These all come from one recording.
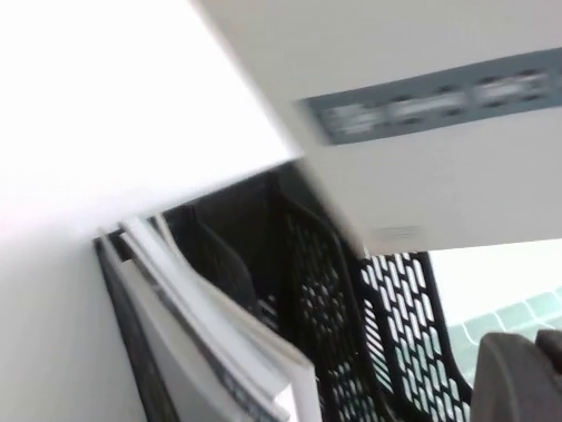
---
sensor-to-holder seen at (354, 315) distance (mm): 574
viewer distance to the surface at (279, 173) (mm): 581
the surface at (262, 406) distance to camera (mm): 345
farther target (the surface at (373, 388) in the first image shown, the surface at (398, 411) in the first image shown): surface at (398, 411) in the first image shown
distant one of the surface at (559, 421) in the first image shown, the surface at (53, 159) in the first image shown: surface at (53, 159) in the first image shown
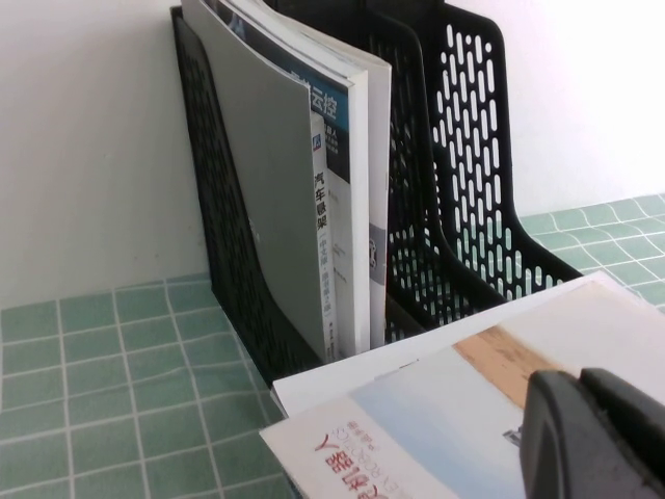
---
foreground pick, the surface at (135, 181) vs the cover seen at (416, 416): cover seen at (416, 416)
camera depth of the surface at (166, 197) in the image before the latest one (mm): 563
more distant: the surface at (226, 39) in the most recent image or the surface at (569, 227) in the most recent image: surface at (569, 227) in the most recent image
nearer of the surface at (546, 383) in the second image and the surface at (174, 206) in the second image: surface at (546, 383) in the second image
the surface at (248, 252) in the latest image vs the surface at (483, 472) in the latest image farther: surface at (248, 252) in the latest image
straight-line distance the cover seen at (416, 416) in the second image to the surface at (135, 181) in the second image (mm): 349
